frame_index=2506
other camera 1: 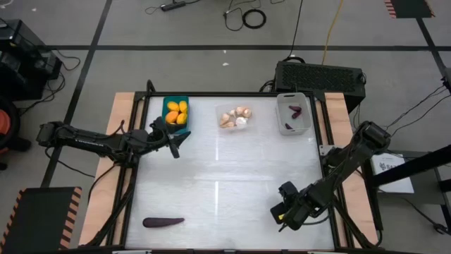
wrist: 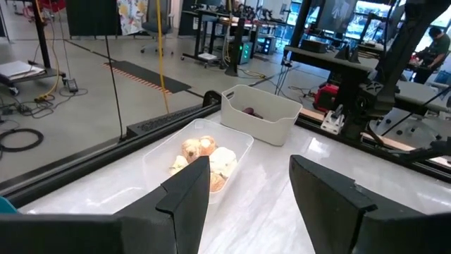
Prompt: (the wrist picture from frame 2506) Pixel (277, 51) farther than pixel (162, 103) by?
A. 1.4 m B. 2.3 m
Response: B

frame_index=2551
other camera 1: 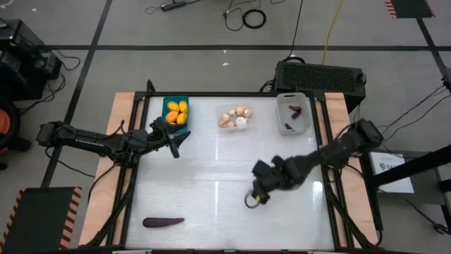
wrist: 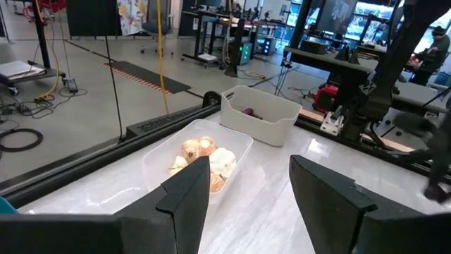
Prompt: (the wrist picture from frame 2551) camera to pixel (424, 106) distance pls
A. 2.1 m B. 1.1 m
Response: B

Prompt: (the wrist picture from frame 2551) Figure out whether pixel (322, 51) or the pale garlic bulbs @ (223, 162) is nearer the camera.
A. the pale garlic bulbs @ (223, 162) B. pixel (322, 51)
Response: A

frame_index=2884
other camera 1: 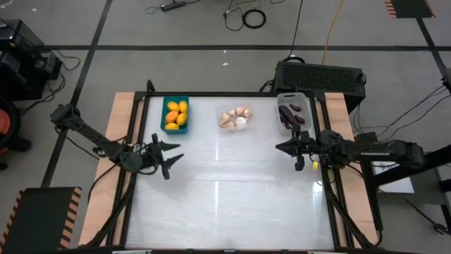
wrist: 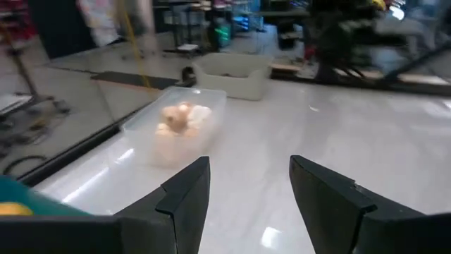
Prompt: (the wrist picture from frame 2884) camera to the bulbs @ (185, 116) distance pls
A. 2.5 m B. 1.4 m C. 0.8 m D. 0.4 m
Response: D

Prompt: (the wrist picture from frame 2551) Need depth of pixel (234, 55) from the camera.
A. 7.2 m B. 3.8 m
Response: B

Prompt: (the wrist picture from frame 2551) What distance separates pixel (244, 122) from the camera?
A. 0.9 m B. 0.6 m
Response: B

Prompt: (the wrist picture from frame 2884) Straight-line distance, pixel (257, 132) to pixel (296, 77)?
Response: 0.3 m

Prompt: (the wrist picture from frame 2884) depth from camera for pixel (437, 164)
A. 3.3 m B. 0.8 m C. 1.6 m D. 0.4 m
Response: D

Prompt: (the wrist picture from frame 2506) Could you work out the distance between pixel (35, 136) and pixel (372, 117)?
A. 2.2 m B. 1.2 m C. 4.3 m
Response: A

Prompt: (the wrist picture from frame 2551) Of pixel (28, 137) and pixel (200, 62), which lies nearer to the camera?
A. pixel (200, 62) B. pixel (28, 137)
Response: B

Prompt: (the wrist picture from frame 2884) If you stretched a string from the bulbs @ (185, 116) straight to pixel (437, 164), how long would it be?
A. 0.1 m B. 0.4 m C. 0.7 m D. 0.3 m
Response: B

